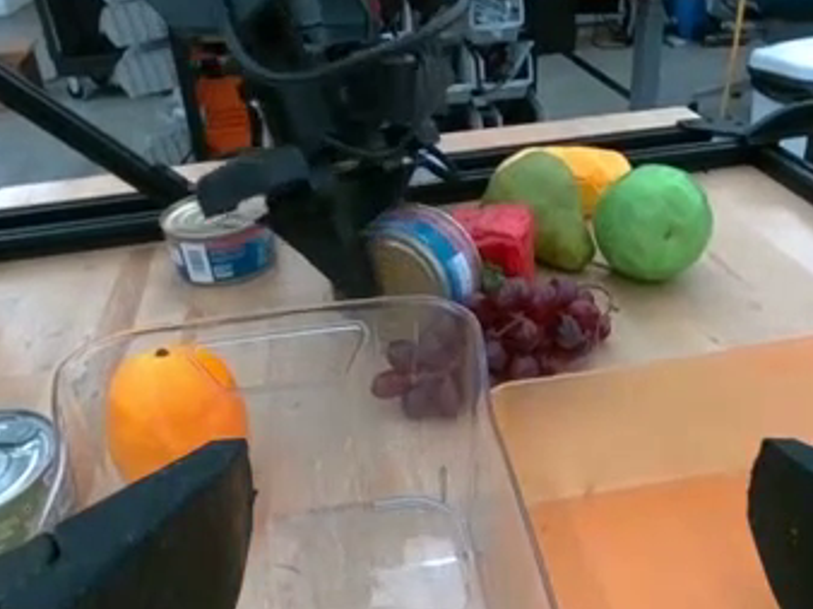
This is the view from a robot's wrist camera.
(1) Which side of the orange at pixel (174, 400) is its far side from the gripper, right or left, as the camera sees it?
(A) left
(B) right
Solution: (A)
(2) Where would the orange at pixel (174, 400) land, bottom or top, once the image is given a quarter-turn counterclockwise?
(A) bottom
(B) top
Solution: (A)
